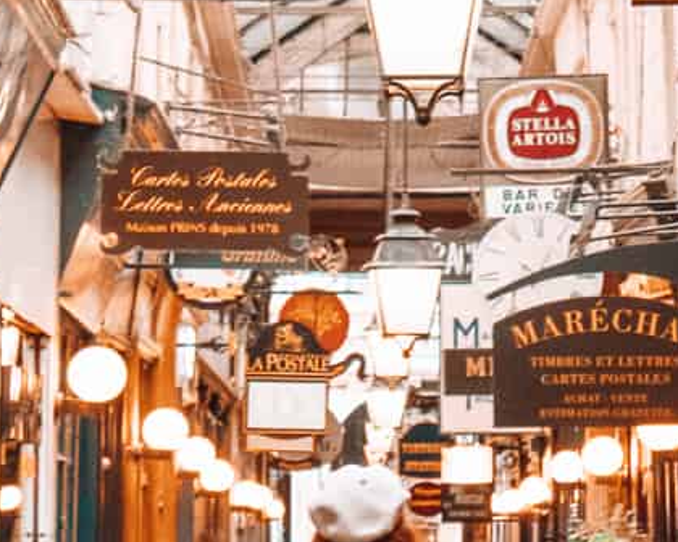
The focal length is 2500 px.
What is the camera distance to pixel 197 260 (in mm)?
16182

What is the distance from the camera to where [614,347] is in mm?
13268

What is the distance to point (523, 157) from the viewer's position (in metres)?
17.7

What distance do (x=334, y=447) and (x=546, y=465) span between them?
79.9 feet

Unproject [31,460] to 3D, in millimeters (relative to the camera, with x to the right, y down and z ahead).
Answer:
(-1642, 1013, 13393)

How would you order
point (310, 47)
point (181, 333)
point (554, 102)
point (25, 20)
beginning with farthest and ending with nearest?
1. point (310, 47)
2. point (181, 333)
3. point (554, 102)
4. point (25, 20)

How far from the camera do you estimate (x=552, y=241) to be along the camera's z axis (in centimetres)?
1840

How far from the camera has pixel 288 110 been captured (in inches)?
1525

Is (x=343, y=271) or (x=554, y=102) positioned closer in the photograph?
(x=554, y=102)

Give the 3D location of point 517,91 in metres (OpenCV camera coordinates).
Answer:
(1.28, -1.29, 17.97)

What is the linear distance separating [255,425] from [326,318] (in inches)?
95.1

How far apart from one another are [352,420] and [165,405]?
99.9ft

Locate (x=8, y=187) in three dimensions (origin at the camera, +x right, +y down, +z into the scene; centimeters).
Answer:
(-168, -42, 1284)

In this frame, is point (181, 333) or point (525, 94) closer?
point (525, 94)

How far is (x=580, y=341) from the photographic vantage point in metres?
13.3

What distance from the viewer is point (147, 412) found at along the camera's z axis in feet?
65.2

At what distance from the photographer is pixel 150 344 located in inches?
767

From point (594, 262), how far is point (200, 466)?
393 inches

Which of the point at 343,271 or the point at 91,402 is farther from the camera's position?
the point at 343,271

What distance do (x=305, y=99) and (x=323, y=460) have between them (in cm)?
699

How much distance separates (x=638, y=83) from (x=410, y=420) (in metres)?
36.9

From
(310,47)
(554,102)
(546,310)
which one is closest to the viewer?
(546,310)

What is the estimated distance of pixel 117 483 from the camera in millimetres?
17148
